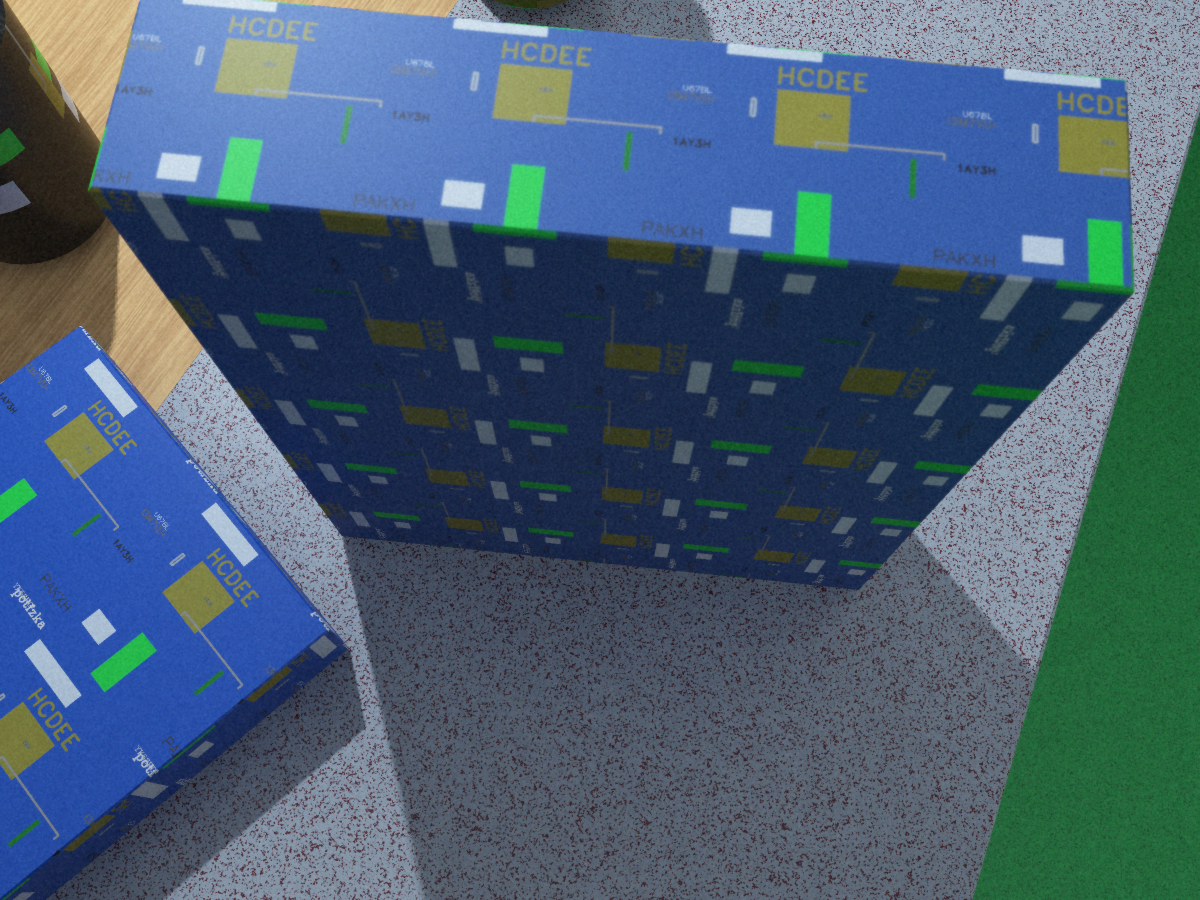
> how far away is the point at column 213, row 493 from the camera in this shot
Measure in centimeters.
50
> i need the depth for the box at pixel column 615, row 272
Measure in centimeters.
28
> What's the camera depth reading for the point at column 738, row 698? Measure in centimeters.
51
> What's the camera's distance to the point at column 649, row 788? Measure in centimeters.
50
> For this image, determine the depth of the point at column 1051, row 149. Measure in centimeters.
27
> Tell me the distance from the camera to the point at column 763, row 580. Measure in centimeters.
53
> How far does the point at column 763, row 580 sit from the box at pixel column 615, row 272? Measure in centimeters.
28
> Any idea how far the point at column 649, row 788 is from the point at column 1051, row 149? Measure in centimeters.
32
